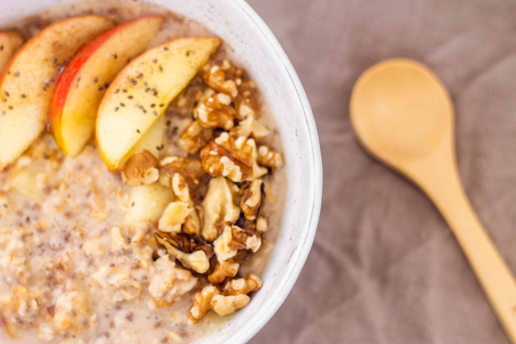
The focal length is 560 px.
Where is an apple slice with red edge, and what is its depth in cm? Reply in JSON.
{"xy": [95, 80], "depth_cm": 19.9}
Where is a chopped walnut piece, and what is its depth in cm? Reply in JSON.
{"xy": [232, 158], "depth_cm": 19.7}
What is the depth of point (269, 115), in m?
0.204
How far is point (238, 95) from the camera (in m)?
0.205
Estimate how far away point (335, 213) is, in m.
0.252
